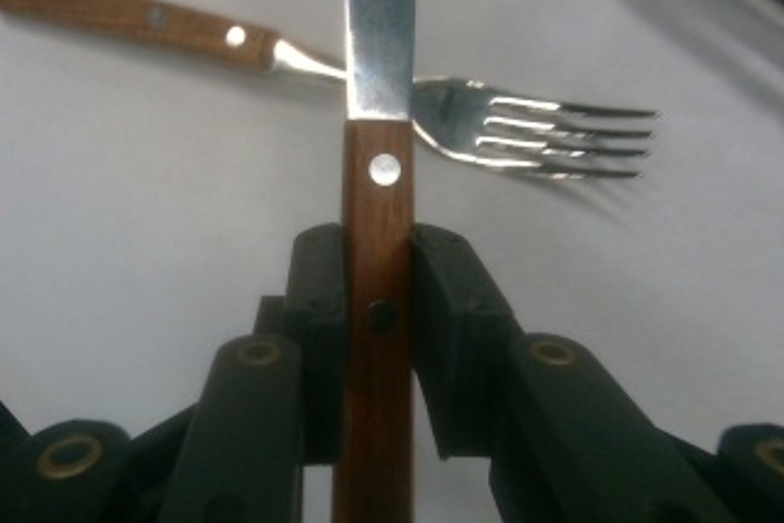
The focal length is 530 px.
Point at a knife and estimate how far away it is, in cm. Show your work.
Position in the image: (374, 468)
Edges: (345, 229), (409, 230)
Size in pixels = √((409 - 345)² + (230 - 229)²) = 64 px
True size ≈ 1.0 cm
Distance from the camera = focal length · true size / size in pixels = 530 · 1.0 / 64 = 8.3 cm
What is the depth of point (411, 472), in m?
0.08
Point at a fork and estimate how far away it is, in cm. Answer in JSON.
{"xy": [504, 130], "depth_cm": 15.5}
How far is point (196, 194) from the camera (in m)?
0.16
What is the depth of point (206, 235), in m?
0.16
